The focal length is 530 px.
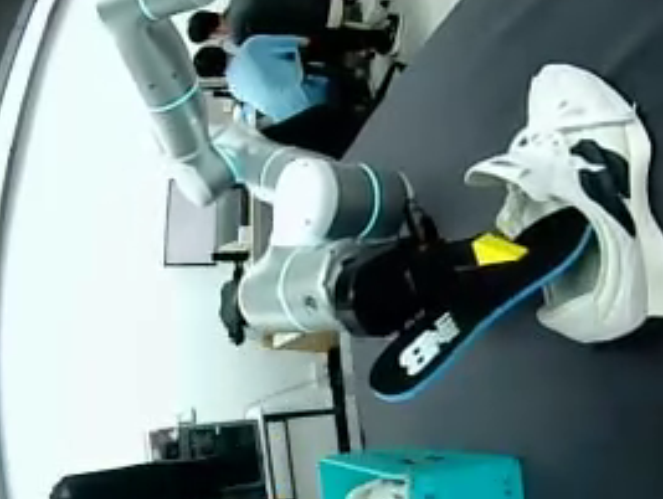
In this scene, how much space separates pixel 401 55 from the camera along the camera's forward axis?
2.95 meters

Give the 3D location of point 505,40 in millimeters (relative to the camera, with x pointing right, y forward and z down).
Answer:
(214, 633, -285)

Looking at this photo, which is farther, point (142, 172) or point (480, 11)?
point (142, 172)

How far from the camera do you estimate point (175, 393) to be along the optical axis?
10.630ft

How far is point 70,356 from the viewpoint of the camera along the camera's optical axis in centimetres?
313.9

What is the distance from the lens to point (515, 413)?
1.919 ft

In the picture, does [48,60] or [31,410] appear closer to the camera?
[31,410]

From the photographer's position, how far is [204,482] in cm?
228.4

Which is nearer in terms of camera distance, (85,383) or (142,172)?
(85,383)

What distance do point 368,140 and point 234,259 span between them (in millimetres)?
2189

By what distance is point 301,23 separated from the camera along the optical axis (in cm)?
298.6

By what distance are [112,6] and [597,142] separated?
604mm

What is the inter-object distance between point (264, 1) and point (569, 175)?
292.0 centimetres

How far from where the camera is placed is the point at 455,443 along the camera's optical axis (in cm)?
72.0

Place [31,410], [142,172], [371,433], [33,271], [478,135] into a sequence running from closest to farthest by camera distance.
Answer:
1. [478,135]
2. [371,433]
3. [31,410]
4. [33,271]
5. [142,172]

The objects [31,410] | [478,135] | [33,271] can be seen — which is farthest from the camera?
[33,271]

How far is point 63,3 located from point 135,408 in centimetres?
346.0

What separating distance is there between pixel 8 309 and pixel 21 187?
2.848ft

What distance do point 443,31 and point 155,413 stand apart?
3047mm

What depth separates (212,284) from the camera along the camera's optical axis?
3.53 metres

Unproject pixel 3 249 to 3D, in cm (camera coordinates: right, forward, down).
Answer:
(-235.4, 321.1, -10.2)

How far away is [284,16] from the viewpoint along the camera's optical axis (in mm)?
2933

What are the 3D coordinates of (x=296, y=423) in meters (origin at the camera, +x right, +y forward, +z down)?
(-0.263, 3.437, 1.164)
